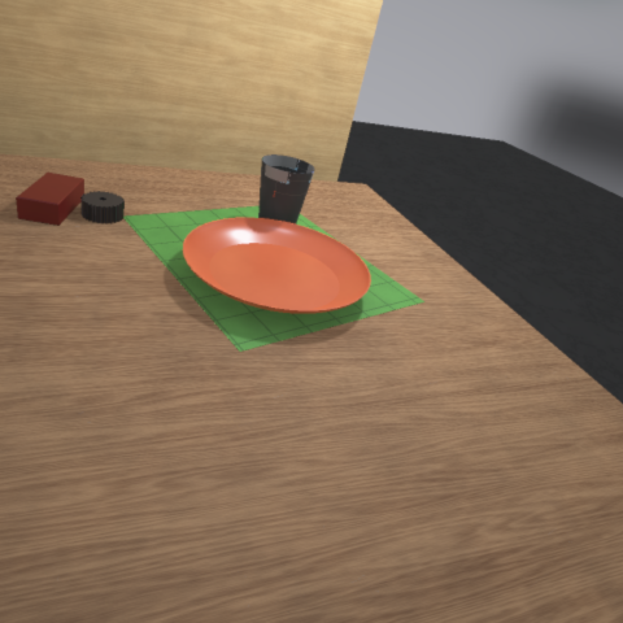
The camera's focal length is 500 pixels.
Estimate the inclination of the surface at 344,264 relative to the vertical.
Roughly 58 deg
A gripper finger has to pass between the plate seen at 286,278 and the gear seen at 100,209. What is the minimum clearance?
Roughly 109 millimetres
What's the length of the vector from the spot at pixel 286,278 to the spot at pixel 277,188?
Roughly 142 millimetres
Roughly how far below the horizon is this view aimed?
Roughly 32 deg
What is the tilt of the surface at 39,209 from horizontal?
Roughly 90 deg
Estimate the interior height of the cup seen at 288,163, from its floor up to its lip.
Roughly 89 millimetres
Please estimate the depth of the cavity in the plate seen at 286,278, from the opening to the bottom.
Roughly 21 millimetres
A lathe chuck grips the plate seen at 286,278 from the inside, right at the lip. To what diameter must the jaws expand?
Roughly 216 millimetres
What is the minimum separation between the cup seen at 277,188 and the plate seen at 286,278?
Roughly 11 millimetres
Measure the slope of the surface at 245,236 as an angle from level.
Roughly 26 deg
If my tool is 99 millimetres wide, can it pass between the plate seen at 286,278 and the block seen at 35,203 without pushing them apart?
Yep
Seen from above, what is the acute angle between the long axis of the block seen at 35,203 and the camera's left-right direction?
Roughly 87 deg
